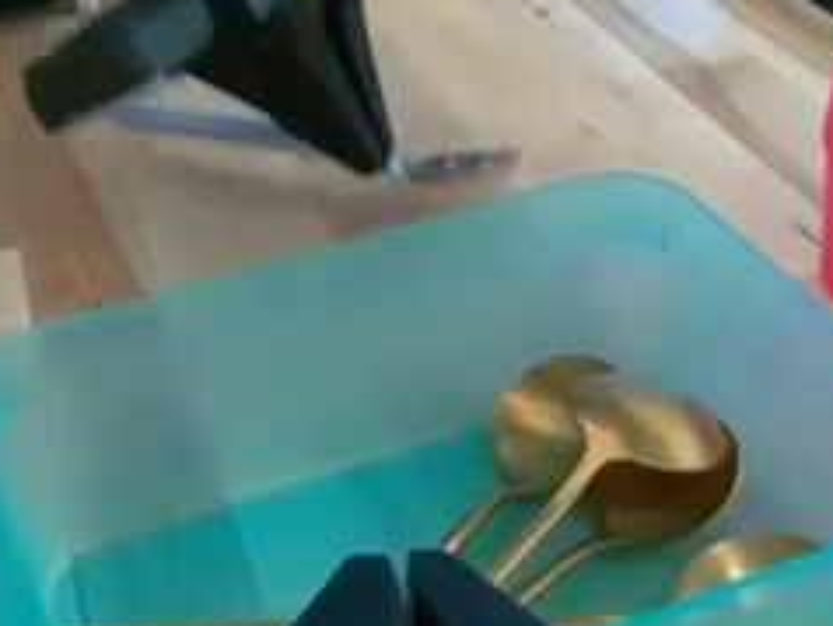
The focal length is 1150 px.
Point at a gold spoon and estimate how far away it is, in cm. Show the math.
Location: (656, 508)
Edge pixels: (602, 468), (639, 548)
Size in pixels = √((639 - 602)² + (548 - 468)²) = 88 px
True size ≈ 2.2 cm
Distance from the camera = focal length · true size / size in pixels = 1150 · 2.2 / 88 = 28.8 cm
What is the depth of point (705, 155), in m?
0.422
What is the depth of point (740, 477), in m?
0.278
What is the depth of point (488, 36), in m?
0.513
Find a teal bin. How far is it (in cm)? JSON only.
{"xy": [211, 438], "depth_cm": 29.4}
